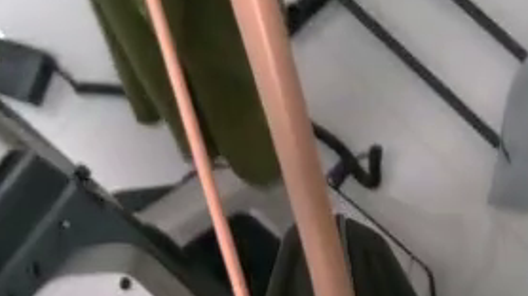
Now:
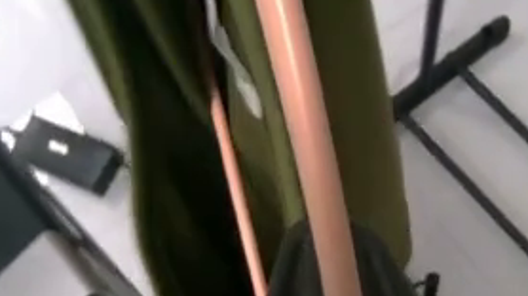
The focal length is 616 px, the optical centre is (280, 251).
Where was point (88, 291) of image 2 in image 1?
[7, 148]
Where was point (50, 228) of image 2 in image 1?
out of view
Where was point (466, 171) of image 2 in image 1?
[404, 44]
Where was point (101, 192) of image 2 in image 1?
[38, 102]
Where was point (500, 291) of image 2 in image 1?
[444, 160]
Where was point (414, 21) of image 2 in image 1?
out of view
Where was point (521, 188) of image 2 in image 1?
[459, 56]
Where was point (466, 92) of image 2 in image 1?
out of view
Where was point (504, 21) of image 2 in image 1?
out of view
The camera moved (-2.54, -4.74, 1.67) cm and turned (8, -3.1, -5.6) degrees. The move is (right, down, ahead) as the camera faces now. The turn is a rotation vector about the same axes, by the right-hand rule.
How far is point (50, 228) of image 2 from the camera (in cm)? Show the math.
In image 1: out of view, so can't triangulate
Depth by eye ≈ 37.4 cm
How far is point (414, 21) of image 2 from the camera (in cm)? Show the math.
In image 1: out of view, so can't triangulate
Depth by eye ≈ 121.2 cm
